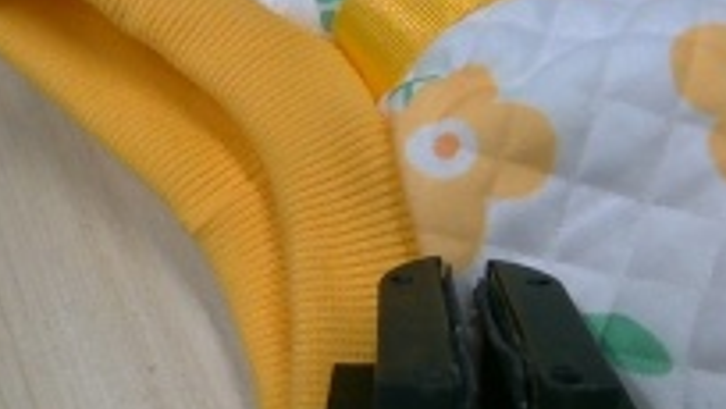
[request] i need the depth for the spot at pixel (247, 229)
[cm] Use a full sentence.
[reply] The spot at pixel (247, 229) sits 11.0cm from the camera.
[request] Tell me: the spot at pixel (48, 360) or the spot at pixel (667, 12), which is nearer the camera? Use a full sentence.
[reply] In the depth comparison of the spot at pixel (48, 360) and the spot at pixel (667, 12), the closer one is the spot at pixel (667, 12).
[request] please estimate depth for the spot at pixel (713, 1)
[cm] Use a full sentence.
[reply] The camera sees the spot at pixel (713, 1) at a depth of 10.1cm.
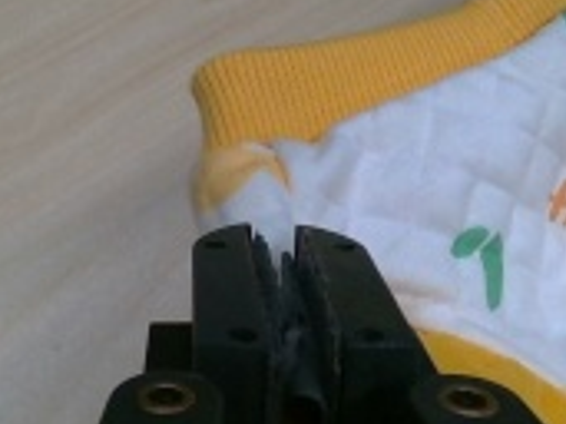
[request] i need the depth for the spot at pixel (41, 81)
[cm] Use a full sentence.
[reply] The spot at pixel (41, 81) sits 21.0cm from the camera.
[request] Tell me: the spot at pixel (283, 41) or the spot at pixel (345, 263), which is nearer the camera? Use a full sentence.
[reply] In the depth comparison of the spot at pixel (283, 41) and the spot at pixel (345, 263), the closer one is the spot at pixel (345, 263).
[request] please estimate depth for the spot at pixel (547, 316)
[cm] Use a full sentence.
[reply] The camera sees the spot at pixel (547, 316) at a depth of 13.4cm.
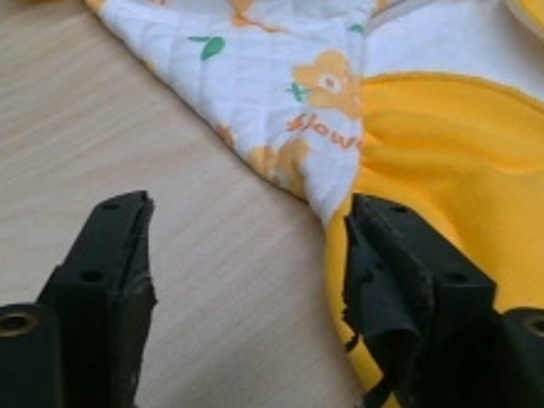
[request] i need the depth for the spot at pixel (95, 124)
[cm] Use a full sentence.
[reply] The spot at pixel (95, 124) sits 17.5cm from the camera.
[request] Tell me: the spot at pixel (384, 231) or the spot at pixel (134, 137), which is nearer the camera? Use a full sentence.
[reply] In the depth comparison of the spot at pixel (384, 231) and the spot at pixel (134, 137), the closer one is the spot at pixel (384, 231).
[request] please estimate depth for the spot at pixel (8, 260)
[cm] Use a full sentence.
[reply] The camera sees the spot at pixel (8, 260) at a depth of 14.4cm.
